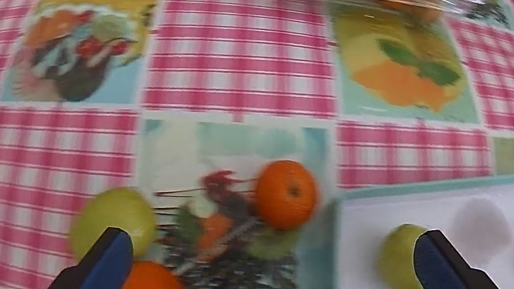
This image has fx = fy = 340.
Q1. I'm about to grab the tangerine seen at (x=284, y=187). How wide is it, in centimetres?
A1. approximately 3 centimetres

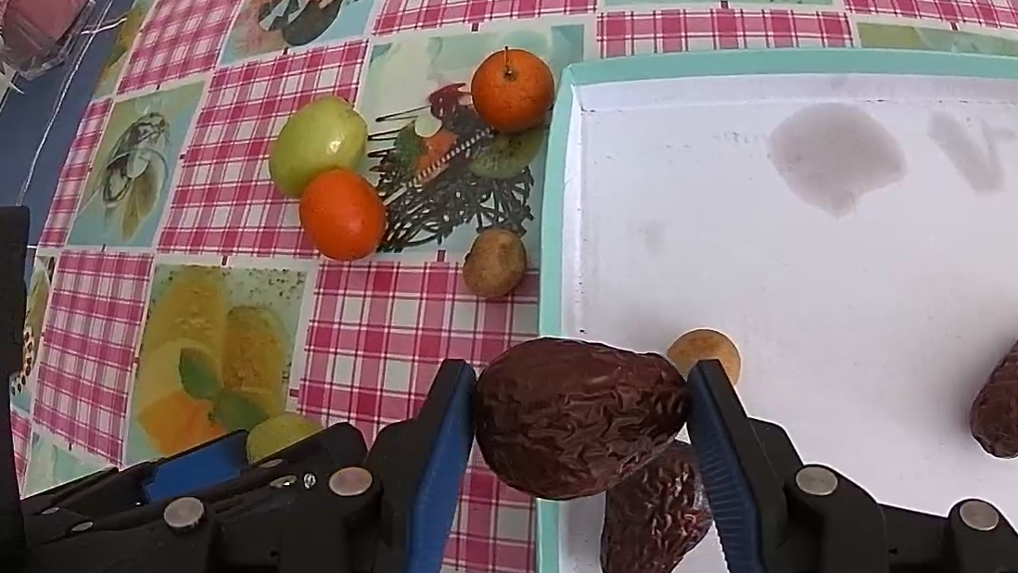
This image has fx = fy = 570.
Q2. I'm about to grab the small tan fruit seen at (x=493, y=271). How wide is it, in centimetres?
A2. approximately 2 centimetres

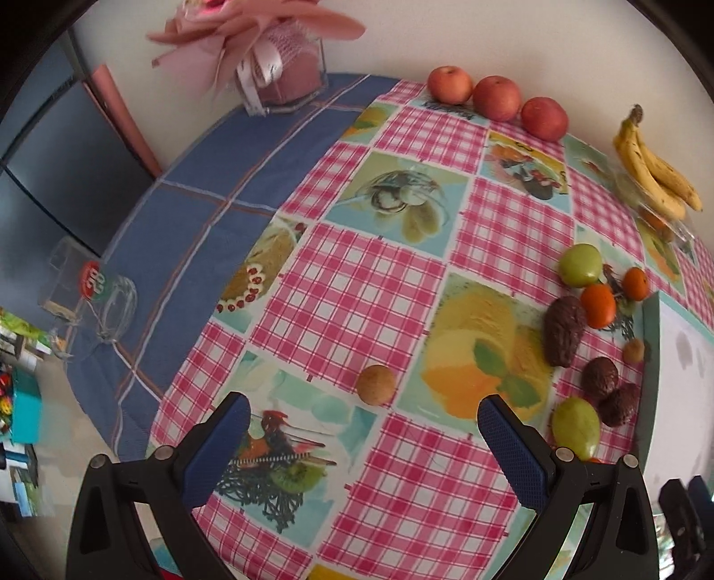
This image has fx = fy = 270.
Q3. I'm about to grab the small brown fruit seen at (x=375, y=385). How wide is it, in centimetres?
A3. approximately 3 centimetres

